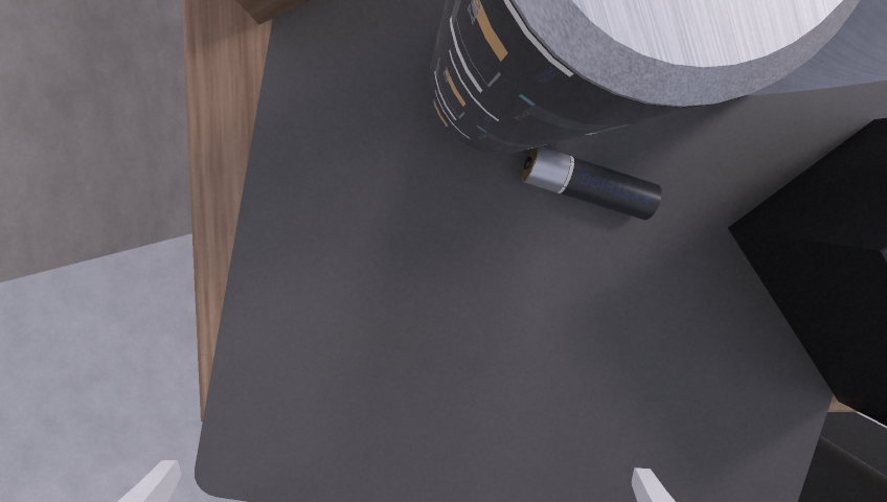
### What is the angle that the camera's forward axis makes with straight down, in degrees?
around 9°

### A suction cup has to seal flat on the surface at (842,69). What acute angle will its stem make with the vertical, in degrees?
around 87°

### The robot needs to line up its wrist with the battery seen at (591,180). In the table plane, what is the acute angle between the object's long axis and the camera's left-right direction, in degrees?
around 17°

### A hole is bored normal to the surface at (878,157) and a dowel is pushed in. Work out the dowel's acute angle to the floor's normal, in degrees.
around 90°

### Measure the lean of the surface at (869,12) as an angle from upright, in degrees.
around 2°

